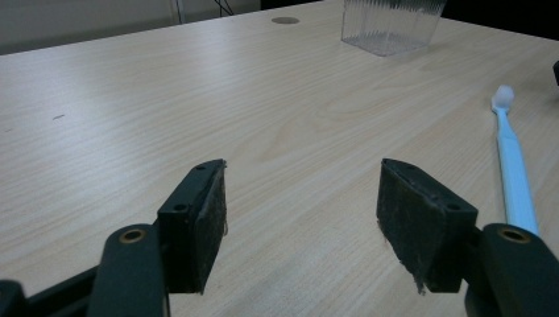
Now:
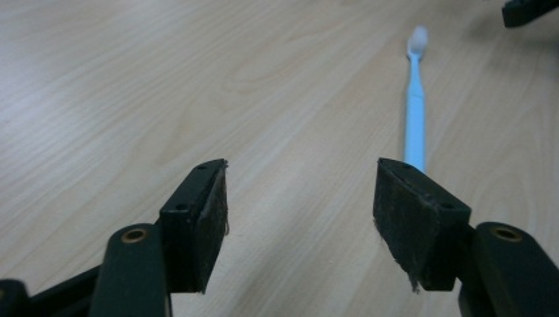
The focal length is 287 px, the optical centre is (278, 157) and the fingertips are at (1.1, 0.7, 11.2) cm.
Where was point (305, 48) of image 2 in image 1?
[390, 95]
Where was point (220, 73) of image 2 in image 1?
[314, 104]
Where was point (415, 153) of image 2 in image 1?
[518, 188]
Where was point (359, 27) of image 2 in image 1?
[440, 85]
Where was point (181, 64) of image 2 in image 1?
[279, 95]
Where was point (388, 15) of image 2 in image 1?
[468, 80]
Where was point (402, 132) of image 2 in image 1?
[498, 168]
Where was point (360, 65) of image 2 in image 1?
[445, 112]
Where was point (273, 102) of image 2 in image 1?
[364, 129]
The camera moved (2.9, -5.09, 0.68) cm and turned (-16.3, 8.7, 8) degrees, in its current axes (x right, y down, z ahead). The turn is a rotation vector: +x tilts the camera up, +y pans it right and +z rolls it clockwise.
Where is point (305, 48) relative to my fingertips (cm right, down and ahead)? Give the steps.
In image 1: (390, 95)
Lens distortion: small
Without the rotation = (390, 95) rotated by (16.3, -8.7, -8) degrees = (336, -7)
Disparity in y = -7 - 48 = -55 px
Pixels from centre = -7 - 157 = -164 px
Depth = (focal length × move down - pixels from centre × move ahead) / disparity = (287 × (-5.09) - (-164) × 0.68) / (-55) = (-1460.83 - (-111.52)) / (-55) = -1349.31 / (-55) = 24.5 cm
Right of the camera = (x - centre x) × depth / focal length = (305 - 278) × 24.5 / 287 = 2.3 cm
Down from the camera = (y - centre y) × depth / focal length = (48 - 157) × 24.5 / 287 = -9.3 cm
Offset = (right, down, depth) - fingertips = (2.3, -9.3, 24.5) - (1.1, 0.7, 11.2) = (1.2, -10.0, 13.3) cm
Between the fingers? no
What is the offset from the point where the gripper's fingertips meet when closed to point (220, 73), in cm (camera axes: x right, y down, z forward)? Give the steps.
In image 1: (314, 104)
Lens distortion: small
Without the rotation = (314, 104) rotated by (16.3, -8.7, -8) degrees = (257, 11)
Disparity in y = 11 - 73 = -62 px
Pixels from centre = 11 - 157 = -146 px
Depth = (focal length × move down - pixels from centre × move ahead) / disparity = (287 × (-5.09) - (-146) × 0.68) / (-62) = (-1460.83 - (-99.28)) / (-62) = -1361.55 / (-62) = 22.0 cm
Right of the camera = (x - centre x) × depth / focal length = (220 - 278) × 22.0 / 287 = -4.4 cm
Down from the camera = (y - centre y) × depth / focal length = (73 - 157) × 22.0 / 287 = -6.4 cm
Offset = (right, down, depth) - fingertips = (-4.4, -6.4, 22.0) - (1.1, 0.7, 11.2) = (-5.5, -7.1, 10.8) cm
Between the fingers? no
